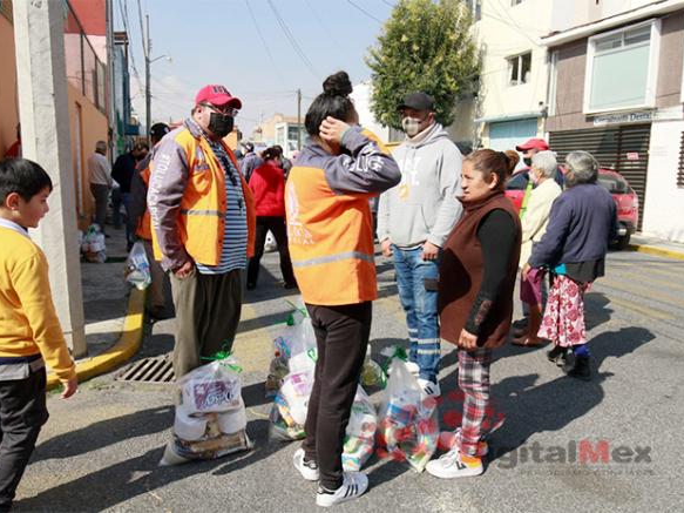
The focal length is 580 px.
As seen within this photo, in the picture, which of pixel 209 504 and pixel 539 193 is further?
pixel 539 193

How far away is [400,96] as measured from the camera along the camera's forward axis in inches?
921

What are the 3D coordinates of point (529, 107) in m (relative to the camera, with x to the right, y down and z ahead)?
(6.60, -5.24, 20.38)

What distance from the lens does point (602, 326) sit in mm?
6173

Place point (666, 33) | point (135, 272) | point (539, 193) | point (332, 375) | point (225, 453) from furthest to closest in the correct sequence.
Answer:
1. point (666, 33)
2. point (135, 272)
3. point (539, 193)
4. point (225, 453)
5. point (332, 375)

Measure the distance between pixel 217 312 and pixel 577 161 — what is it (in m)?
2.96

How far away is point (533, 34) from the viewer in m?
20.1

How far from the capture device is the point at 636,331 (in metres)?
6.03

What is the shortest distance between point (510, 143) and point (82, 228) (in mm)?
15522

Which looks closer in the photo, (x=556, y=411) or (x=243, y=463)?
(x=243, y=463)

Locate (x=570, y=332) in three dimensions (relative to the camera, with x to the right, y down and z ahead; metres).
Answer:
(1.82, 0.61, 4.61)

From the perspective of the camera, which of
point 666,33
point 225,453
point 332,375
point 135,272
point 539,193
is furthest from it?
point 666,33

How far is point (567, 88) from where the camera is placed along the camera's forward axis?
18.8 metres

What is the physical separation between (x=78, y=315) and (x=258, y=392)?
5.13 ft

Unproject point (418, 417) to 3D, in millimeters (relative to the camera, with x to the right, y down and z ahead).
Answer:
(427, 899, 3244)

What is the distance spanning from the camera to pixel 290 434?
3451 mm

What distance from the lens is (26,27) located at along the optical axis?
4018 mm

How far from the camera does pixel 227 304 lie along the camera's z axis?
355 cm

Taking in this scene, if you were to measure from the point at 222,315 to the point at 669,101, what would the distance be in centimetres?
1518

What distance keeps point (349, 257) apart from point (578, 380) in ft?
9.42

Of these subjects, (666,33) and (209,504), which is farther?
(666,33)

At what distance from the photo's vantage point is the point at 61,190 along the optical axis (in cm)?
427

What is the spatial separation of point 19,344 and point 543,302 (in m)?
4.35
